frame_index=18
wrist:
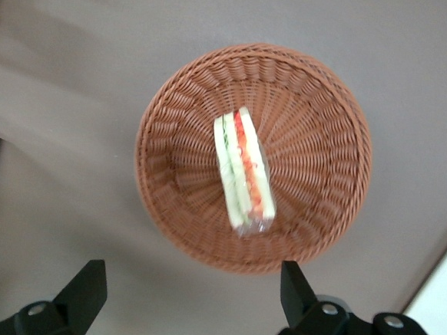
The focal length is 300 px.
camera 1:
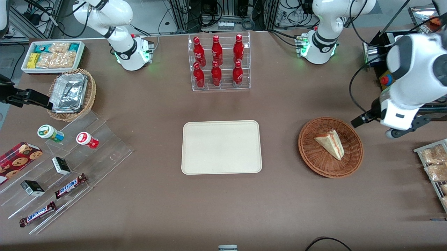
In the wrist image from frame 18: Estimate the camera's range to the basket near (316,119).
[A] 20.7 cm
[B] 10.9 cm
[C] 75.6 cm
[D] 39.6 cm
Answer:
D
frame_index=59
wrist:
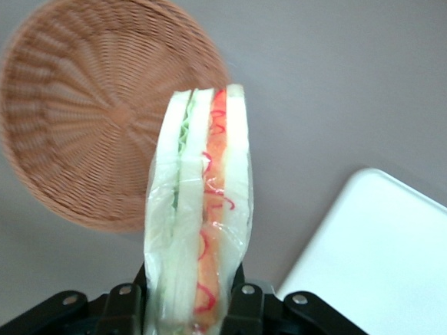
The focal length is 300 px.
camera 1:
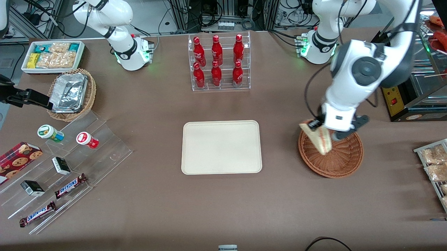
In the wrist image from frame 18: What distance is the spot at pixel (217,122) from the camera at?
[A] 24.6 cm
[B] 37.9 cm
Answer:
B
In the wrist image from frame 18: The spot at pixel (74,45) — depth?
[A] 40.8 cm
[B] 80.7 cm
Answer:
A
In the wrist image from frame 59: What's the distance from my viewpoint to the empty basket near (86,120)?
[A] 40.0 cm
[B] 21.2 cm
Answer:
A
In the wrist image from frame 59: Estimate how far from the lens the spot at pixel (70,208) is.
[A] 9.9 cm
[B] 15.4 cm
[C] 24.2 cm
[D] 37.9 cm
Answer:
D
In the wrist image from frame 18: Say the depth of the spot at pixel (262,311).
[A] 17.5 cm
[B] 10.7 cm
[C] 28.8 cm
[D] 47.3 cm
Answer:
D
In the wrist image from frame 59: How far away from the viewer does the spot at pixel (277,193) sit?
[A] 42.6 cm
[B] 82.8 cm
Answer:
A
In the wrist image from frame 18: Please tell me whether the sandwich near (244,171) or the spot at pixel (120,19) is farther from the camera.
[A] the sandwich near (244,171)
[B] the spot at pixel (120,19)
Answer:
B
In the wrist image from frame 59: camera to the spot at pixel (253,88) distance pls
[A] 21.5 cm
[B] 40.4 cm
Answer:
B
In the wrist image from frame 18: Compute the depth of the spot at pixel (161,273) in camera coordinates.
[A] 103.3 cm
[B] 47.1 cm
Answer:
B
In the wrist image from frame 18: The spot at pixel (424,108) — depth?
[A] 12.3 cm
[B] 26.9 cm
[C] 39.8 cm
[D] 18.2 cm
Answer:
C
